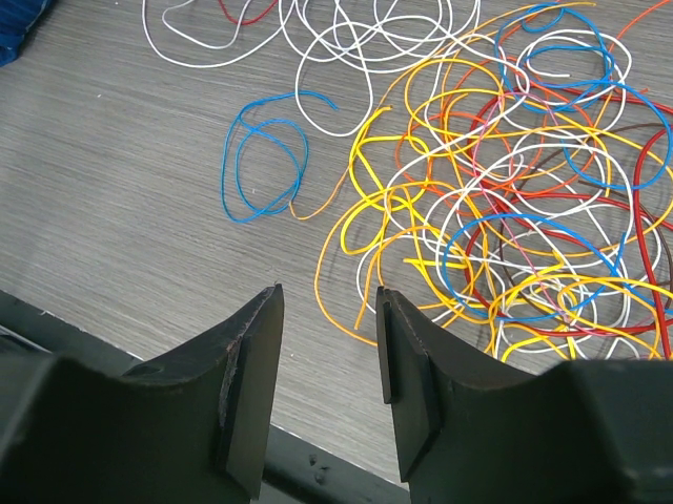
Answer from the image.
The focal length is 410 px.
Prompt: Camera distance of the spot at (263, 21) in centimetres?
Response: 38.1 centimeters

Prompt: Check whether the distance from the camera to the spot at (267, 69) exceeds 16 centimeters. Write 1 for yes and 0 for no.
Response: 1

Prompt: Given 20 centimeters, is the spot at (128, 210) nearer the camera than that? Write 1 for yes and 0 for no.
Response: 0

